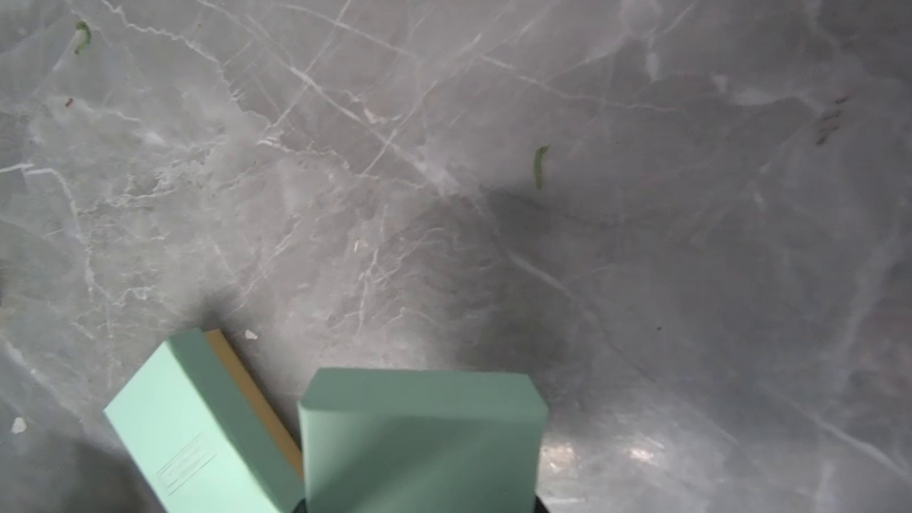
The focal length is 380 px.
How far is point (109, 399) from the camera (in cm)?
19.9
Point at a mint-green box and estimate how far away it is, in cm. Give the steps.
Location: (421, 445)
Edge pixels: (306, 508), (533, 508)
Size in pixels = 533 - 306 = 227 px
Actual size ≈ 4.9 cm
Distance = focal length * actual size / size in pixels = 380 * 4.9 / 227 = 8.2 cm
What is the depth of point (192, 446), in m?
0.149
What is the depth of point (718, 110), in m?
0.111
